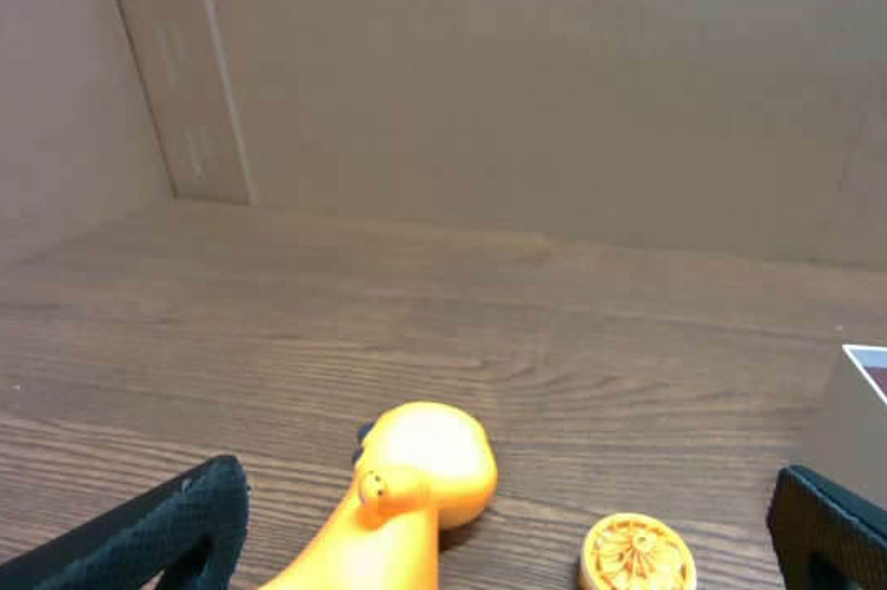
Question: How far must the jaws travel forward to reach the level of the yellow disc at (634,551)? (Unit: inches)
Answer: Close to 3.9 inches.

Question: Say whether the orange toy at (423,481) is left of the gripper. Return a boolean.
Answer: true

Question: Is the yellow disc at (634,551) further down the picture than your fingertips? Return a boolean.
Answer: True.

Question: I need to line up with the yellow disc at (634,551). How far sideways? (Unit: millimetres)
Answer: Best guess: 56 millimetres to the right.

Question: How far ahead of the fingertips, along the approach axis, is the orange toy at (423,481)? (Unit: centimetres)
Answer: 10.1 centimetres along the approach axis.

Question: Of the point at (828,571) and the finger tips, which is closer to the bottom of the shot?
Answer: The point at (828,571) is closer to the bottom edge than the finger tips.

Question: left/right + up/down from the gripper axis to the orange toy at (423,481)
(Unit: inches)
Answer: Go 1.5 inches to the left and 4.0 inches down.

